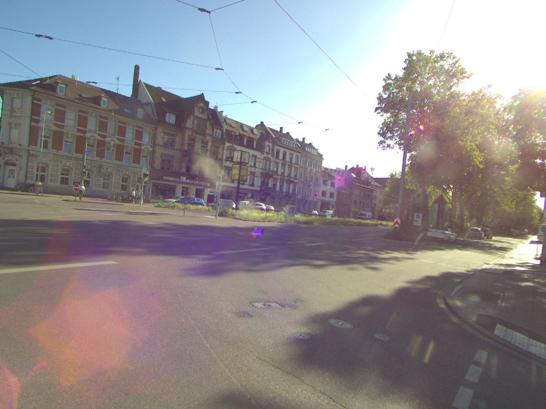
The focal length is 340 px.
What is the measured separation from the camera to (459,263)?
1452 centimetres

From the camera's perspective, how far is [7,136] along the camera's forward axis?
39.7 metres

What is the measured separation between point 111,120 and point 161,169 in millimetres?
13346

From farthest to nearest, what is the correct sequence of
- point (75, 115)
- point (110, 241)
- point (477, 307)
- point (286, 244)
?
point (75, 115), point (286, 244), point (110, 241), point (477, 307)

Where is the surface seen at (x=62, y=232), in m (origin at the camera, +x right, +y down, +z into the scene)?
(-6.32, 0.81, 10.41)

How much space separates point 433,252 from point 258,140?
184 feet

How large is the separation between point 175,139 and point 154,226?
138 ft

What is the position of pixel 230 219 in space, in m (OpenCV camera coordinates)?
(-3.20, 1.12, 25.97)

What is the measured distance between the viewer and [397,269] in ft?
35.3

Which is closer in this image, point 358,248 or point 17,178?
point 358,248

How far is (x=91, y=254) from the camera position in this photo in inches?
300

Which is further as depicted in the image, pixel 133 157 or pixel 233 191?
pixel 233 191

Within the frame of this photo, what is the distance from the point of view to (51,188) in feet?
137

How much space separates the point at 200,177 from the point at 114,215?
4042 centimetres

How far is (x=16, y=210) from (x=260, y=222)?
1543 cm

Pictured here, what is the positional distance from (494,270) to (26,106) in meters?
47.2

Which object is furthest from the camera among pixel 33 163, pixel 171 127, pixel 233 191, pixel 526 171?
pixel 233 191

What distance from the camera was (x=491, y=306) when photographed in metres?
6.57

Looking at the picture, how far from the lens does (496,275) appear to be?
1152 cm

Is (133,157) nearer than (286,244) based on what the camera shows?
No

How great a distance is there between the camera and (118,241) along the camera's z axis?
9963mm

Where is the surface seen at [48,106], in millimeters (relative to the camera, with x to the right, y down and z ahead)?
(-26373, -11133, 41205)

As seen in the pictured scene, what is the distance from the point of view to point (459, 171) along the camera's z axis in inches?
1169
